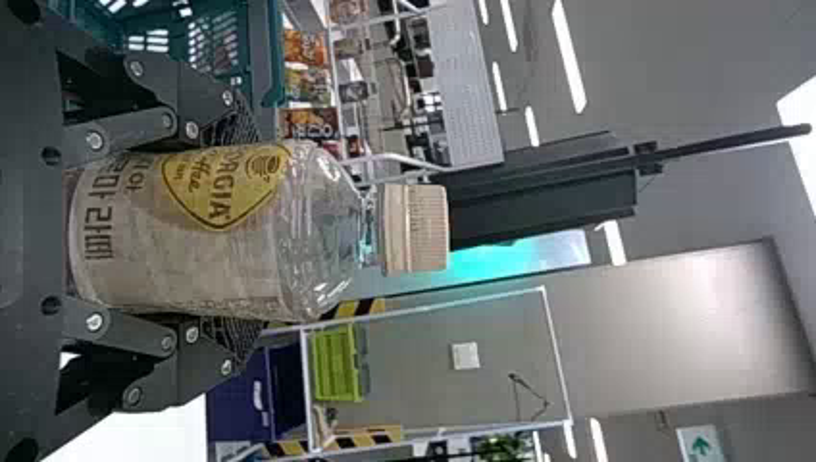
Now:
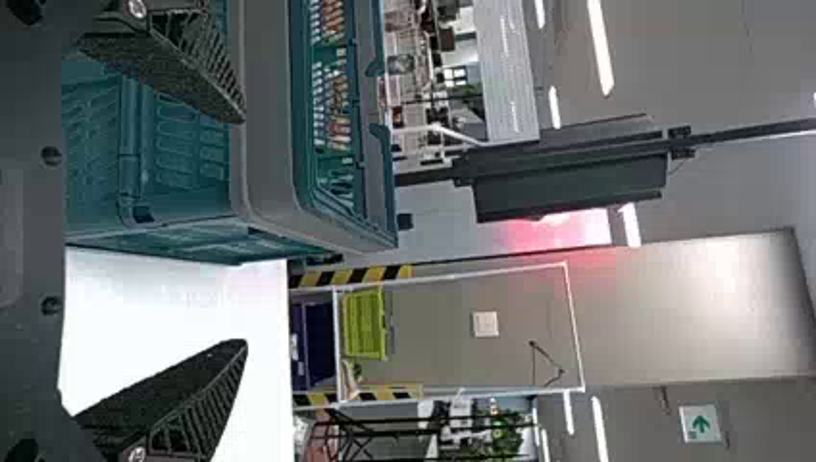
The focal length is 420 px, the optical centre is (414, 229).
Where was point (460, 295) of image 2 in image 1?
[437, 326]
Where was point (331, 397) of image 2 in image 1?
[305, 445]
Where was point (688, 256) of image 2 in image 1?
[673, 273]
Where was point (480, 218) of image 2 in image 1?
[452, 245]
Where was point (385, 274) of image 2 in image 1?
[358, 309]
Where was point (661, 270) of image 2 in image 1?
[645, 289]
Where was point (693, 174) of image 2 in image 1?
[670, 187]
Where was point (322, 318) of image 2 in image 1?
[289, 361]
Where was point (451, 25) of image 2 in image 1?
[428, 53]
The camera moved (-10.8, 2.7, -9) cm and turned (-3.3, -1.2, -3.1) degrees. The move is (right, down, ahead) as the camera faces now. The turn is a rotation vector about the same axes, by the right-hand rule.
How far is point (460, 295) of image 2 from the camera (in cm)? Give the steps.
Match in image 1: (437, 326)
Lens distortion: small
With the camera's turn undone = (437, 326) rotated by (3.3, 1.2, 3.1) degrees = (441, 302)
Parallax in x = 441 - 460 = -19 px
Pixels from centre = 441 - 414 = 27 px
Depth = (focal length × move right - pixels from centre × move ahead) / parallax = (420 × (-10.8) - 27 × (-9)) / (-19) = (-4536 - (-243)) / (-19) = -4293 / (-19) = 225.9 cm
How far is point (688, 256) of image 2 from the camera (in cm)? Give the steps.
Match in image 1: (673, 273)
Lens distortion: small
With the camera's turn undone = (673, 273) rotated by (3.3, 1.2, 3.1) degrees = (682, 263)
Parallax in y = 263 - 256 = 7 px, too small to triangulate
Depth ≈ 208.8 cm
